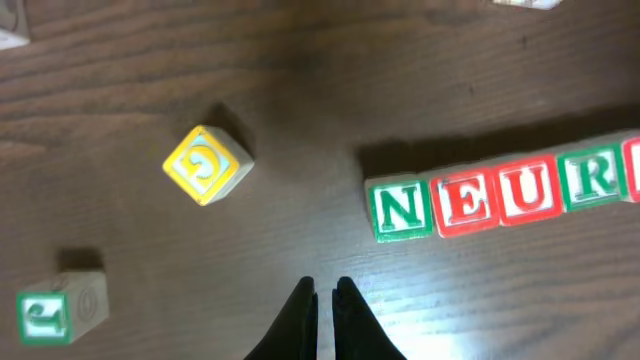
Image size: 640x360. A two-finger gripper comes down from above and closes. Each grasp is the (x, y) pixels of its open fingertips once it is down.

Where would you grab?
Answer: [[185, 132], [251, 196]]

